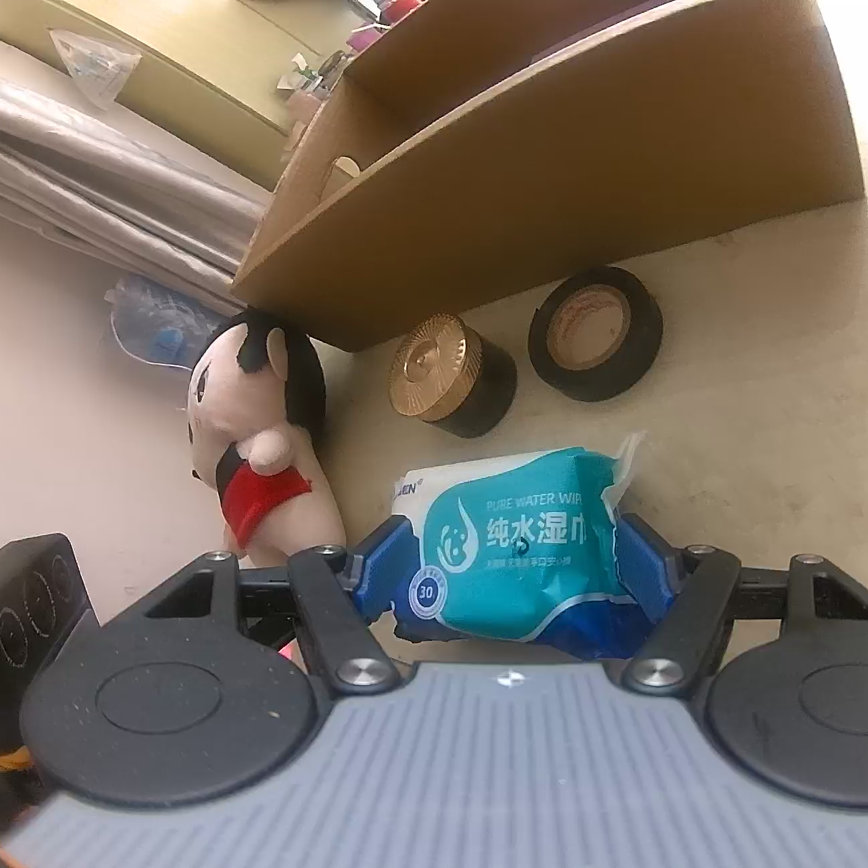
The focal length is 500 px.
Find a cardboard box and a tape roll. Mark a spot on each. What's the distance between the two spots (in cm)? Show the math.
Cardboard box: pixel (686, 121), depth ~ 16.1 cm
Tape roll: pixel (597, 330), depth ~ 25.0 cm
Offset in the image plane ~ 7.4 cm
Depth offset = 25.0 - 16.1 = 8.9 cm
Total distance = sqrt(offset in the image plane**2 + depth offset**2) = sqrt(7.4**2 + 8.9**2) = 11.6 cm
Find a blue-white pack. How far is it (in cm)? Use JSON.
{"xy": [515, 535], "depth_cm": 14.2}
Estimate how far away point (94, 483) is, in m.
1.044
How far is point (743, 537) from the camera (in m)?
0.174
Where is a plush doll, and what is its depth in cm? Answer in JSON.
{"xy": [256, 390], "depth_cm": 31.3}
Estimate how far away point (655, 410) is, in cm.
21.7
